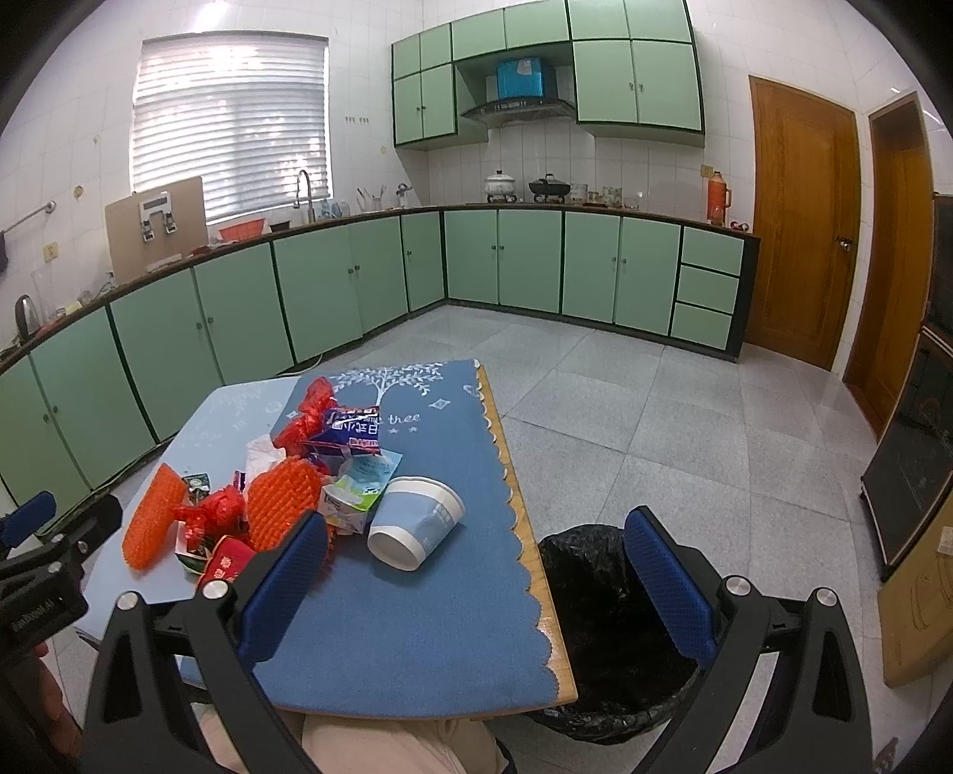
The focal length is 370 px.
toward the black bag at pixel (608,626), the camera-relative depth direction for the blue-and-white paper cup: farther
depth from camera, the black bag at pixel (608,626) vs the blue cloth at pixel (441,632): farther
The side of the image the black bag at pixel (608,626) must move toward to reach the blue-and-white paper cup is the left.
